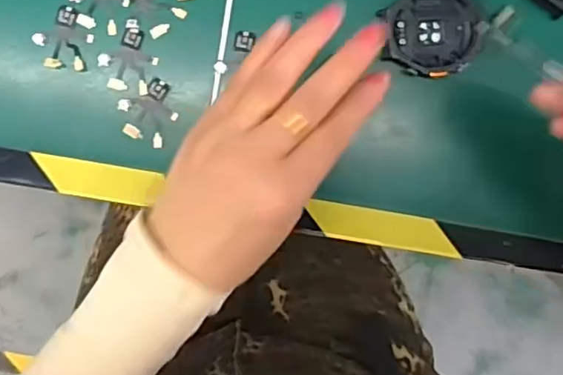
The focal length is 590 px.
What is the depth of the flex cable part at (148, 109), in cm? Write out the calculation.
Edges: (153, 77), (153, 148)
Real size ≈ 3.9 cm
Size in the image = 148 - 77 = 71 px
Distance from the camera = focal length * real size / size in the image = 590 * 3.9 / 71 = 32.4 cm
